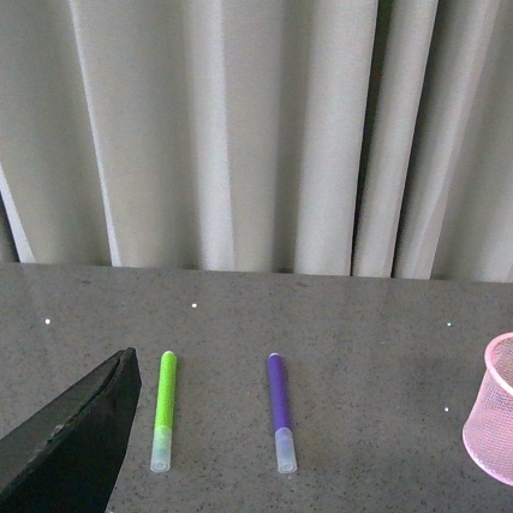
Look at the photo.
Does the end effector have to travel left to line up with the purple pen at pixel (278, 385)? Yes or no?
Yes
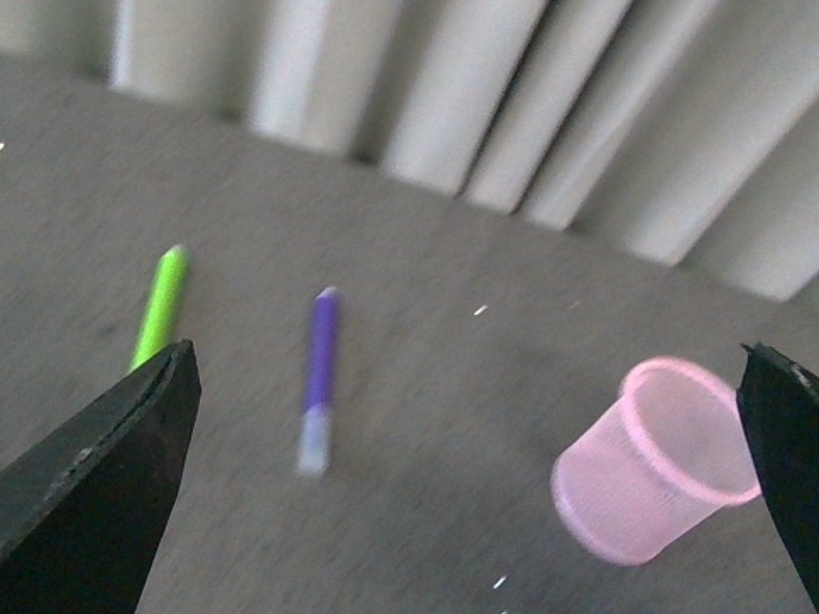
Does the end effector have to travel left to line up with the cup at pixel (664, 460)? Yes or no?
No
